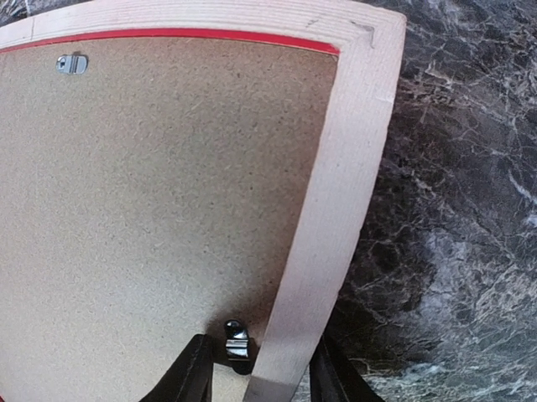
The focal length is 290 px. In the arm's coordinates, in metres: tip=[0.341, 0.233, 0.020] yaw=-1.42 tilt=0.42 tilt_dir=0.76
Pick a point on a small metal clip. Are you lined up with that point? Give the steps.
Small metal clip: at (237, 343)
Spot straight below the gripper: (262, 347)
Gap right in the picture ≈ -0.010 m
Gap up in the picture ≈ -0.001 m
Picture right, in the arm's axes = (cos(yaw), sin(yaw)) = (cos(-1.42), sin(-1.42)) = (0.150, -0.989)
Picture up, in the arm's axes = (-sin(yaw), cos(yaw)) = (0.989, 0.150)
Move = gap right × picture right + gap up × picture up = -0.010 × (0.150, -0.989) + (-0.001) × (0.989, 0.150) = (-0.002, 0.010) m
New position = tip + move = (0.341, 0.233) + (-0.002, 0.010) = (0.339, 0.243) m
Length of the move = √((-0.002)² + 0.010²) = 0.010 m
Lined up (within 0.02 m)? 0.010 < 0.02, so yes
